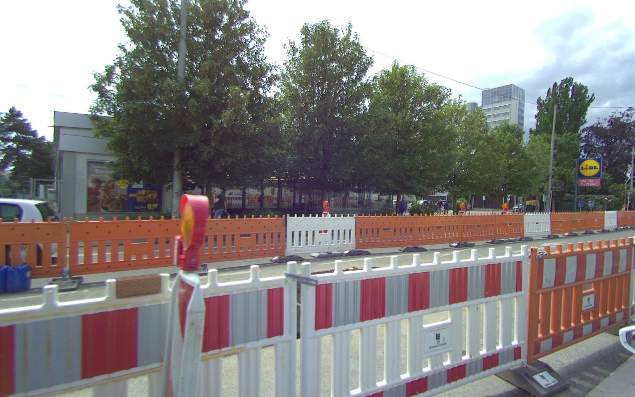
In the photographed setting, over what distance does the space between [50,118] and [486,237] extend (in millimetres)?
19144

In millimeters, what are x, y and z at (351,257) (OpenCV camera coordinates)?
(851, 1490, 8916)

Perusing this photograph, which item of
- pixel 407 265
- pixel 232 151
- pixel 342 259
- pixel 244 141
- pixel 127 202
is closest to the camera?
pixel 407 265

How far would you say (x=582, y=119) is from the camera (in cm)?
7016

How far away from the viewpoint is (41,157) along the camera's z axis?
230 feet

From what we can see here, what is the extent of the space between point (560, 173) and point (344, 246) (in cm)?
4582

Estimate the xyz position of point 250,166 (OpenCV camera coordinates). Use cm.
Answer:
(-319, -153, 1508)

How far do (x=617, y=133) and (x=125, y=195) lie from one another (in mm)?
86835

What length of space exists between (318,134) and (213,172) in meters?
5.11

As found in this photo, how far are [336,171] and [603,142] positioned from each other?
3245 inches

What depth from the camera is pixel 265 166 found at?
46.8 ft

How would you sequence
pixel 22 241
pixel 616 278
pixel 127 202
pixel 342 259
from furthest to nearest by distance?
pixel 127 202 > pixel 342 259 > pixel 22 241 > pixel 616 278

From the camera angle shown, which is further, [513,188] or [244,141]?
[513,188]

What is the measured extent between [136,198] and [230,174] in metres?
7.18

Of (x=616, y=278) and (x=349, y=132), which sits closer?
(x=616, y=278)

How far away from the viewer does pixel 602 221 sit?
732 inches

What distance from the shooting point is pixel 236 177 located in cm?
1353

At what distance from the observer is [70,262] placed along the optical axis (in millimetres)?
5632

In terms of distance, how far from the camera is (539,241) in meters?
12.6

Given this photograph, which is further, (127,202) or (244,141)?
(127,202)

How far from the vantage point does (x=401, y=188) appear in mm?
21768

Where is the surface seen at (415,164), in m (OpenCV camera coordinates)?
(6.39, -2.34, 21.85)

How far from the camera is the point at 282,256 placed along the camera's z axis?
819 cm
